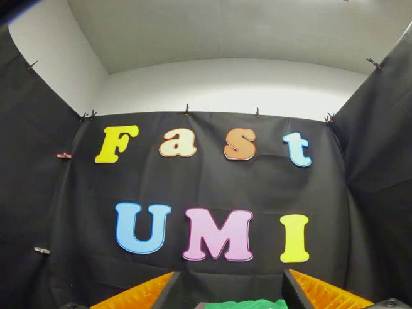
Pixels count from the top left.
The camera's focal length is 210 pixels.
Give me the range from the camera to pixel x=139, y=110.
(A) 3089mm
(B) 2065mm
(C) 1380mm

B

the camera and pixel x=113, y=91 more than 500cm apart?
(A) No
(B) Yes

A

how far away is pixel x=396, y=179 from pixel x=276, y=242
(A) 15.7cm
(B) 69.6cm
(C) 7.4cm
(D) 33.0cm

B

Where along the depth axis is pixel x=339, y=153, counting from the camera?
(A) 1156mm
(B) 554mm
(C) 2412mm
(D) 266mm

A

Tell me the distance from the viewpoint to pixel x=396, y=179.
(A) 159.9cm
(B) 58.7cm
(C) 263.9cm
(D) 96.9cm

B

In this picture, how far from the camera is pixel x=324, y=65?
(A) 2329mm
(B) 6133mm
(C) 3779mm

A

